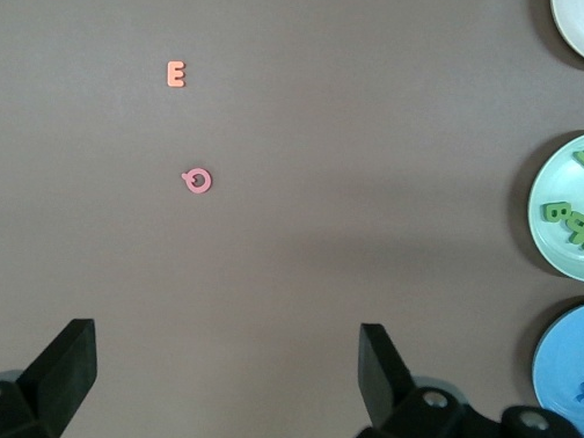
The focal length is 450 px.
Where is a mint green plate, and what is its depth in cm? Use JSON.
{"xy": [581, 181], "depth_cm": 57.7}
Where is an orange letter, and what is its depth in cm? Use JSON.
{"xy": [176, 74], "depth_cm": 57.5}
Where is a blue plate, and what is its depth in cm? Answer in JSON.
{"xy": [578, 360], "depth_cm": 60.6}
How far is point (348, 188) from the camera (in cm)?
59.0
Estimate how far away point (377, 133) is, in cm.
58.2
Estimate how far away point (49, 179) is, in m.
0.60
